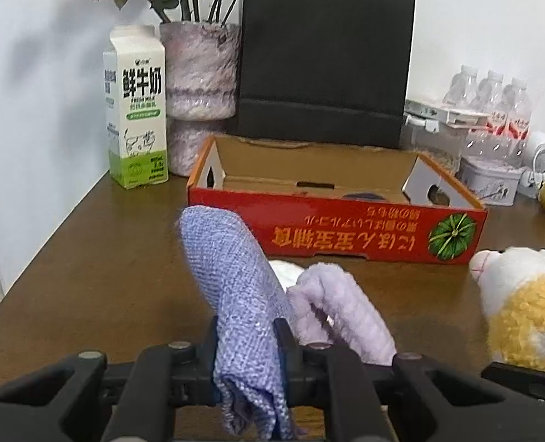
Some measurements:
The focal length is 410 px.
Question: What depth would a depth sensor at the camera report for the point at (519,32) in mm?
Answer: 654 millimeters.

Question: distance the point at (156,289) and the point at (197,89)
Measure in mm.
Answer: 324 millimeters.

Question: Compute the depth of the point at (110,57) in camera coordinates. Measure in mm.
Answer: 514 millimeters.

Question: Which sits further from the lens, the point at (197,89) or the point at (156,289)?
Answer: The point at (197,89).

